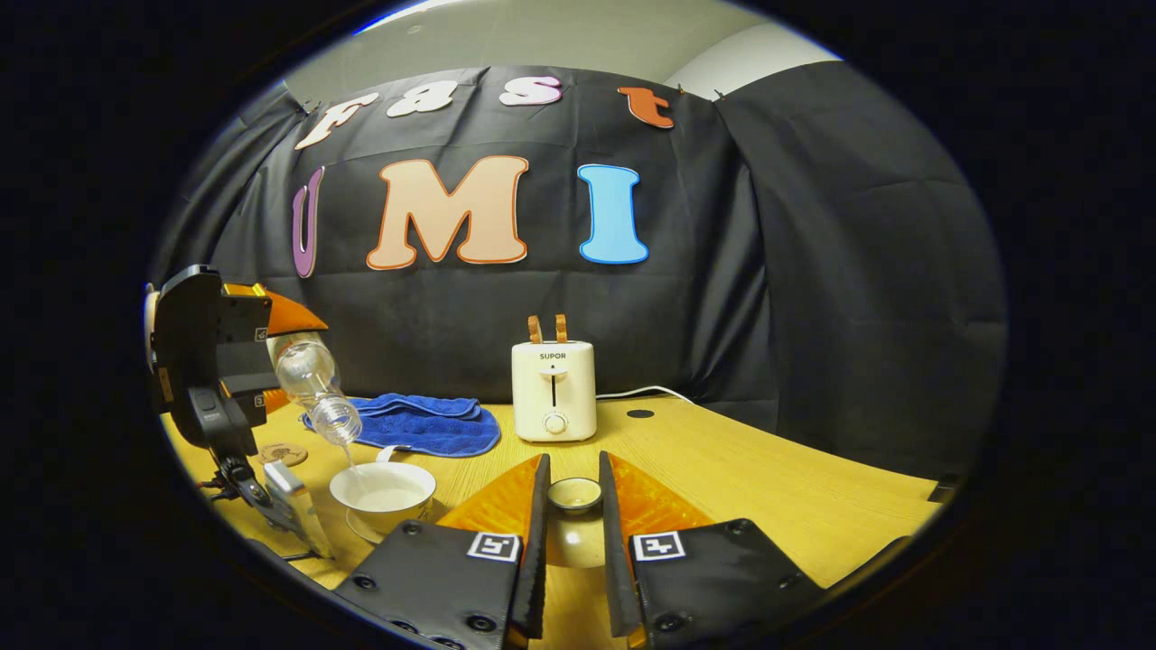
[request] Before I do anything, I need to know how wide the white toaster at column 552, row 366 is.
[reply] I'd put it at 12.8 cm.
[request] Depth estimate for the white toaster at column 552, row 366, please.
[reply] About 42.6 cm.
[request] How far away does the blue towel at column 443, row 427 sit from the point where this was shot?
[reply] Estimated at 42.6 cm.
